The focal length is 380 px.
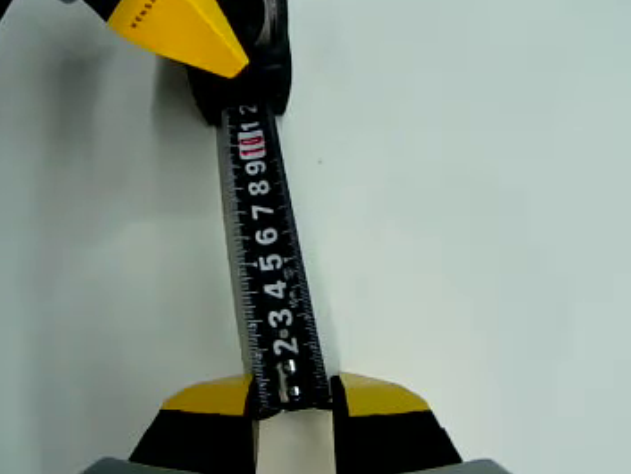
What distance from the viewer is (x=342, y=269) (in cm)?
14.6

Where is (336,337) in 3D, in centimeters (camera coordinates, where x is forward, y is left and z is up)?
(13.7, -0.8, -3.7)

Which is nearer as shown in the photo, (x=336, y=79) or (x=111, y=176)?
(x=111, y=176)

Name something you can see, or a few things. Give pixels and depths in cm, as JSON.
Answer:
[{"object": "blade", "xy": [274, 240], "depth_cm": 13.2}]

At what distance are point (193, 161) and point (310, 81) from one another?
7.0cm

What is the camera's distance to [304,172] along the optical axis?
15.9cm

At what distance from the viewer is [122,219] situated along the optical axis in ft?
0.481

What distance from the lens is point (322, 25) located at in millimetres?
192

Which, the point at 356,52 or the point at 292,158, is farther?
the point at 356,52

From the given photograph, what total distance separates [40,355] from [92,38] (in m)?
0.188

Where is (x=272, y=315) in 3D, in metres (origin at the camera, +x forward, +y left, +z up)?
(0.124, 0.014, -0.026)

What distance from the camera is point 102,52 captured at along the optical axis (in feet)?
0.589

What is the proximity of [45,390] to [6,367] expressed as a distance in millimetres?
25

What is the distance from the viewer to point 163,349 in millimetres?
131

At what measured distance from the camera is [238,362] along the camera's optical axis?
13.1 centimetres

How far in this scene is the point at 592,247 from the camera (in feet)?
0.511

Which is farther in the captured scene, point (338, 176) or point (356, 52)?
point (356, 52)

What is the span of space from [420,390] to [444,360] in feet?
0.048
